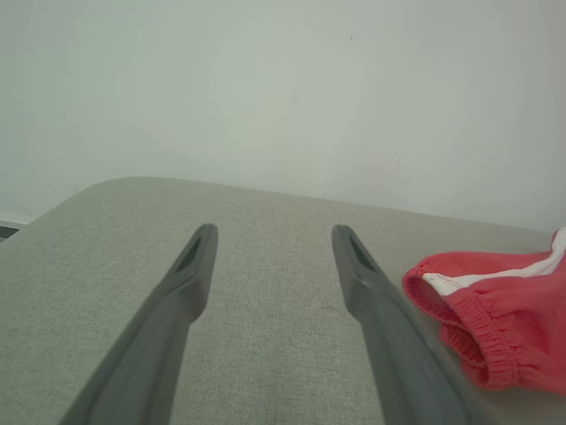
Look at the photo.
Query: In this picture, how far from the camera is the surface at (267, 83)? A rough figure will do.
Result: 54cm
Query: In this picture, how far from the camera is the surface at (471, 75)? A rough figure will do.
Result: 52cm
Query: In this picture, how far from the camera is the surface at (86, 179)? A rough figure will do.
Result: 66cm
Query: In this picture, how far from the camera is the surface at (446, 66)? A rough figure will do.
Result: 52cm
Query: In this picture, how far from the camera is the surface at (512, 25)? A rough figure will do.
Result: 48cm
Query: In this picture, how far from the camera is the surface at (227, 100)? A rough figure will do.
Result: 56cm
